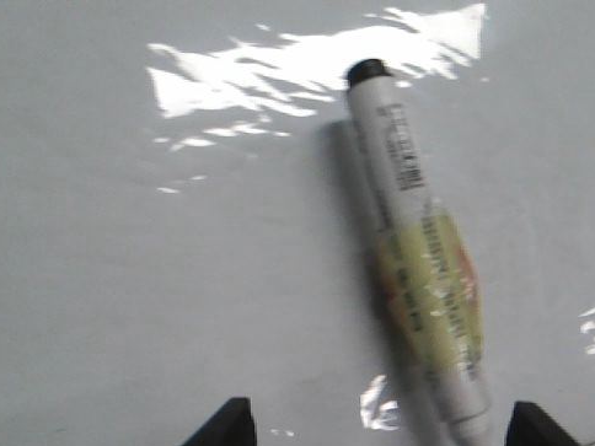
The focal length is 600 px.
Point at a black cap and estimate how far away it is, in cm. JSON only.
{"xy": [369, 68], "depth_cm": 17.4}
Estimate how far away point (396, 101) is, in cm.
17.5
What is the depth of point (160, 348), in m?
0.171
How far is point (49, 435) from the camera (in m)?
0.161
